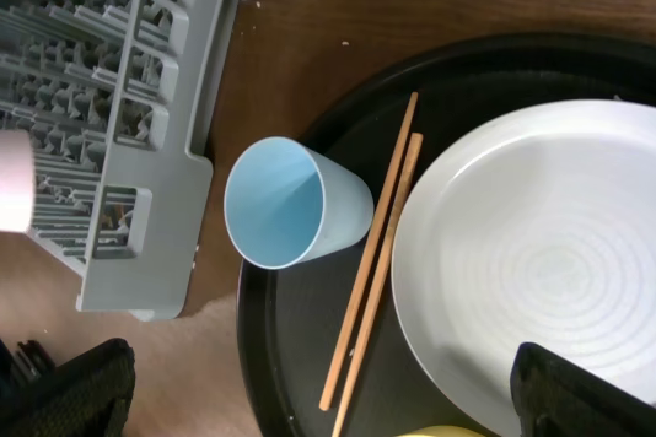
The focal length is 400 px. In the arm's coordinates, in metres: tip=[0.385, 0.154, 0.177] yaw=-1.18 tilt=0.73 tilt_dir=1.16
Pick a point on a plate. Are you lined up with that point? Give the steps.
Plate: at (554, 251)
Going straight down, the gripper lands at: (476, 290)
Offset right in the image ≈ 0.044 m
Offset up in the image ≈ 0.025 m
Image right, in the arm's axes = (cos(yaw), sin(yaw)) = (cos(-1.18), sin(-1.18)) = (0.381, -0.925)
Image up, in the arm's axes = (-sin(yaw), cos(yaw)) = (0.925, 0.381)
Move = offset right × image right + offset up × image up = 0.044 × (0.381, -0.925) + 0.025 × (0.925, 0.381) = (0.040, -0.031) m
Goal = tip + move = (0.385, 0.154) + (0.040, -0.031) = (0.425, 0.123) m
Distance to move = √(0.040² + (-0.031)²) = 0.051 m
Lined up (within 0.02 m)? 0.051 ≥ 0.02, so no
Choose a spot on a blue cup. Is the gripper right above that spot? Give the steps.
Blue cup: at (297, 201)
Going straight down, the gripper lands at: (476, 290)
Offset right in the image ≈ -0.119 m
Offset up in the image ≈ 0.060 m
Image right, in the arm's axes = (cos(yaw), sin(yaw)) = (cos(-1.18), sin(-1.18)) = (0.381, -0.925)
Image up, in the arm's axes = (-sin(yaw), cos(yaw)) = (0.925, 0.381)
Move = offset right × image right + offset up × image up = -0.119 × (0.381, -0.925) + 0.060 × (0.925, 0.381) = (0.010, 0.133) m
Goal = tip + move = (0.385, 0.154) + (0.010, 0.133) = (0.395, 0.287) m
Distance to move = √(0.010² + 0.133²) = 0.133 m
Lined up (within 0.02 m)? 0.133 ≥ 0.02, so no
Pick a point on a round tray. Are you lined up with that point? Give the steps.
Round tray: at (487, 76)
Going straight down, the gripper lands at: (476, 290)
Offset right in the image ≈ 0.011 m
Offset up in the image ≈ 0.135 m
Image right, in the arm's axes = (cos(yaw), sin(yaw)) = (cos(-1.18), sin(-1.18)) = (0.381, -0.925)
Image up, in the arm's axes = (-sin(yaw), cos(yaw)) = (0.925, 0.381)
Move = offset right × image right + offset up × image up = 0.011 × (0.381, -0.925) + 0.135 × (0.925, 0.381) = (0.129, 0.041) m
Goal = tip + move = (0.385, 0.154) + (0.129, 0.041) = (0.514, 0.195) m
Distance to move = √(0.129² + 0.041²) = 0.135 m
Lined up (within 0.02 m)? 0.135 ≥ 0.02, so no
